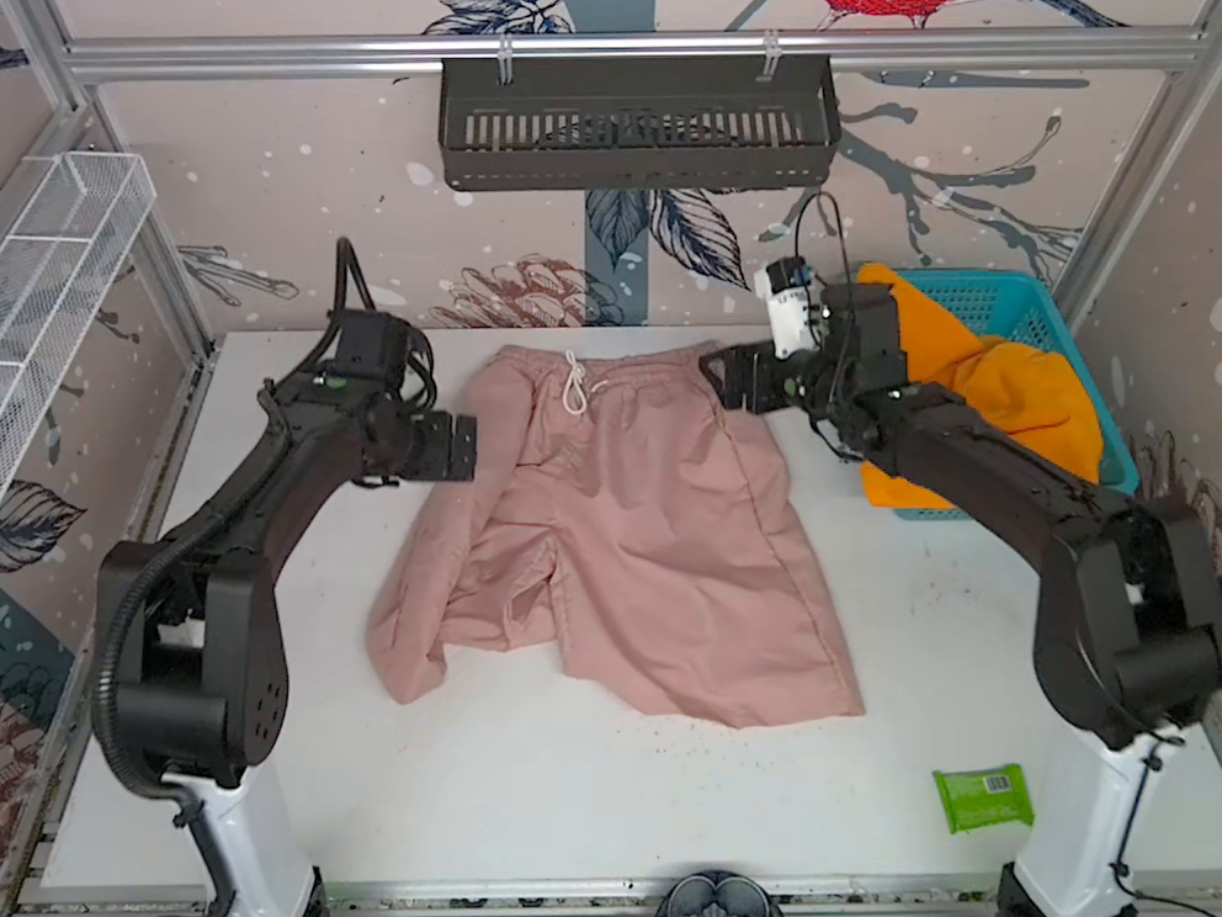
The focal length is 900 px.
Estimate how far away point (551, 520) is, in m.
1.02
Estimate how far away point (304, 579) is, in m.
0.99
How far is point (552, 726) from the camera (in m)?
0.88
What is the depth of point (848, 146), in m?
1.06
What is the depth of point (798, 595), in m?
0.95
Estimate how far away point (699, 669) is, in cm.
90.0
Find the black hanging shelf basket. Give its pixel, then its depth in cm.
(766, 122), 95.5 cm
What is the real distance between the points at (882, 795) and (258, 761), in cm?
60.1
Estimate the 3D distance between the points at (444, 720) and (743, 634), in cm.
31.5
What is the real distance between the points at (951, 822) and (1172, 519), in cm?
42.3
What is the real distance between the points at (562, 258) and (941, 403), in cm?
60.3
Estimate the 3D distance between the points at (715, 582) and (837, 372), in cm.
29.2
